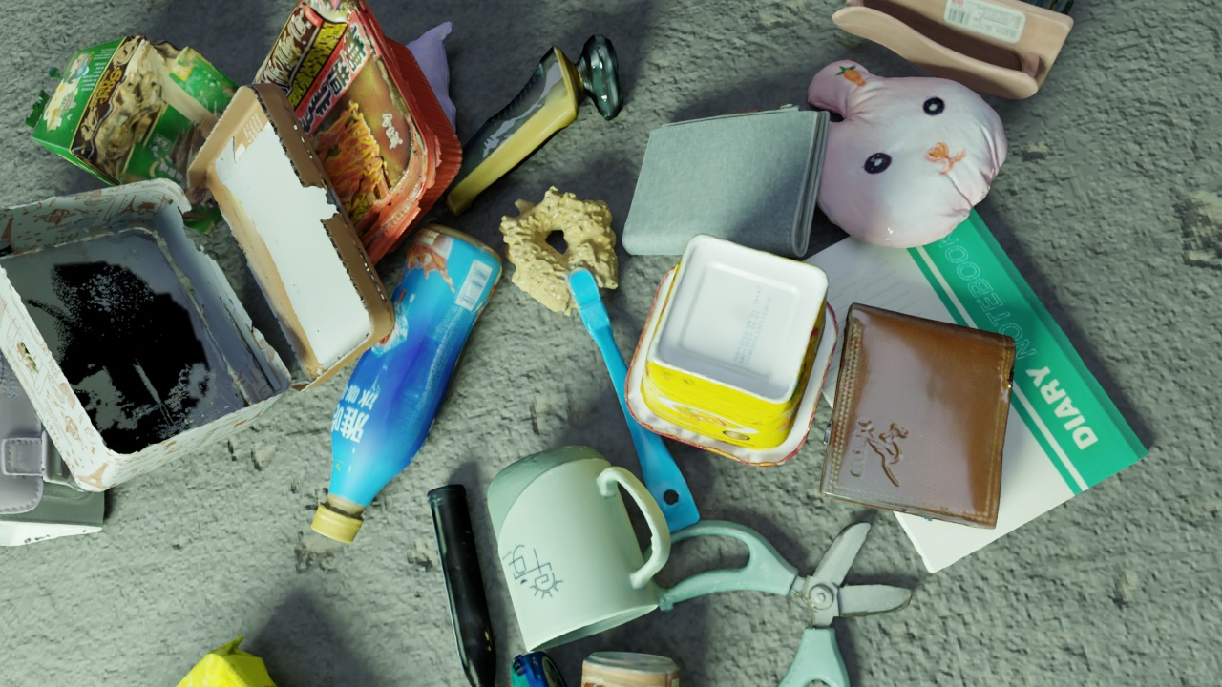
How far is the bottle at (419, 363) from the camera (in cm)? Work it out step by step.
Endpoints: (468, 234), (327, 538)
Actual size ≈ 22.8 cm
Size in pixels = √((468 - 327)² + (538 - 234)²) = 335 px
Focal length ≈ 880 px
Distance = focal length × actual size / size in pixels = 880 × 22.8 / 335 = 59.9 cm
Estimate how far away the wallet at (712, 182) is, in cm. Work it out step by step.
Endpoints: (636, 181), (820, 181)
Actual size ≈ 12.3 cm
Size in pixels = 820 - 636 = 184 px
Distance = focal length × actual size / size in pixels = 880 × 12.3 / 184 = 58.8 cm
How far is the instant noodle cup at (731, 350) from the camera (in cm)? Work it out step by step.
Endpoints: (771, 253), (704, 450)
Actual size ≈ 11.9 cm
Size in pixels = √((771 - 704)² + (450 - 253)²) = 208 px
Distance = focal length × actual size / size in pixels = 880 × 11.9 / 208 = 50.3 cm
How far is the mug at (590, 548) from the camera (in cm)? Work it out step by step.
Endpoints: (553, 449), (606, 630)
Actual size ≈ 11.5 cm
Size in pixels = √((606 - 553)² + (630 - 449)²) = 189 px
Distance = focal length × actual size / size in pixels = 880 × 11.5 / 189 = 53.5 cm
